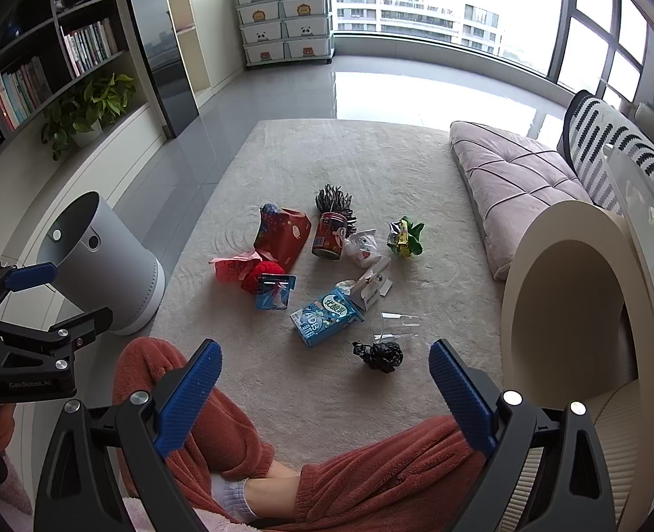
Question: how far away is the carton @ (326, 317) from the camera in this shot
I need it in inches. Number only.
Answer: 19.2

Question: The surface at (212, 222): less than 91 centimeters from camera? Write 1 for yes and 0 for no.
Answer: 1

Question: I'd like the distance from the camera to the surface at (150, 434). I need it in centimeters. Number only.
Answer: 5.9

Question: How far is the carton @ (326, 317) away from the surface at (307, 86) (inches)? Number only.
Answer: 53.9

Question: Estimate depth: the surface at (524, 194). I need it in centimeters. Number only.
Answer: 57.2

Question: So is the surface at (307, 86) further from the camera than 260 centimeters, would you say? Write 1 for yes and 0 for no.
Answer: 0

